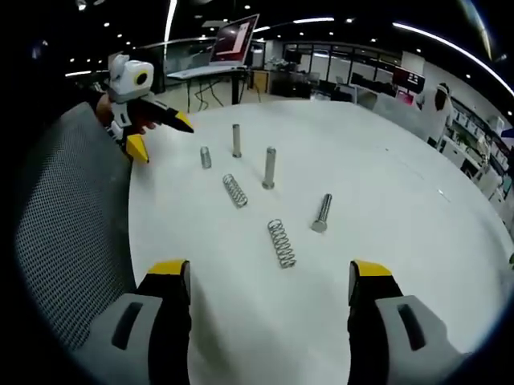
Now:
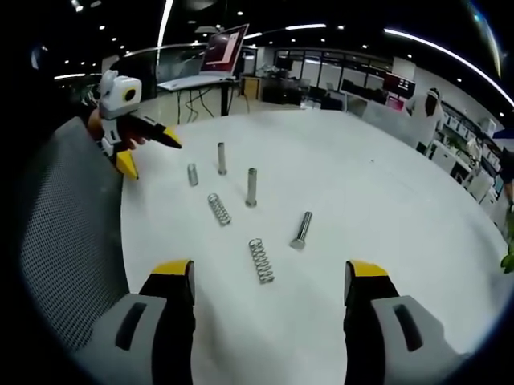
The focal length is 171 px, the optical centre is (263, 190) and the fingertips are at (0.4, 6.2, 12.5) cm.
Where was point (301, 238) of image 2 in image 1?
[323, 219]
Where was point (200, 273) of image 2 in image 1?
[214, 258]
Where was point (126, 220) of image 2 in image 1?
[134, 205]
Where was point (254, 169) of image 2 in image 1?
[272, 148]
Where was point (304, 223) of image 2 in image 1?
[324, 205]
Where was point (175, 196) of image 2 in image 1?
[187, 179]
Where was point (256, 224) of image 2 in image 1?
[274, 206]
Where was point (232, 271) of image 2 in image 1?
[250, 255]
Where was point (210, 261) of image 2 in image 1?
[225, 244]
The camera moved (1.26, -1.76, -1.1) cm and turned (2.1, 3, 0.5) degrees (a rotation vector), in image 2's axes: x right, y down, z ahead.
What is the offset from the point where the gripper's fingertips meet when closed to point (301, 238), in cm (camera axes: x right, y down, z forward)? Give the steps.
Match in image 1: (323, 219)
Lens distortion: small
With the camera's turn undone = (323, 219) rotated by (-2.1, -3, -0.5) degrees = (314, 224)
Disparity in y = 224 - 238 = -14 px
Pixels from centre = 224 - 190 = 34 px
Depth = (focal length * move down - pixels from centre * move ahead) / disparity = (171 * (-1.76) - 34 * (-1.1)) / (-14) = (-300.96 - (-37.4)) / (-14) = -263.56 / (-14) = 18.8 cm
Right of the camera: about 4.4 cm
Down from the camera: about 5.5 cm
From the fingertips = (right, down, depth) - fingertips = (4.4, 5.5, 18.8) - (0.4, 6.2, 12.5) = (4.0, -0.7, 6.3) cm
Between the fingers? no
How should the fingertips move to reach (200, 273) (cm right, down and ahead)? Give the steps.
Match in image 1: (214, 258)
Lens distortion: too large to triangulate
Depth by eye: about 16.0 cm
Right of the camera: about -6.8 cm
Down from the camera: about 8.9 cm
From the fingertips = (right, down, depth) - fingertips = (-6.8, 8.9, 16.0) - (0.4, 6.2, 12.5) = (-7.2, 2.7, 3.5) cm
Between the fingers? no
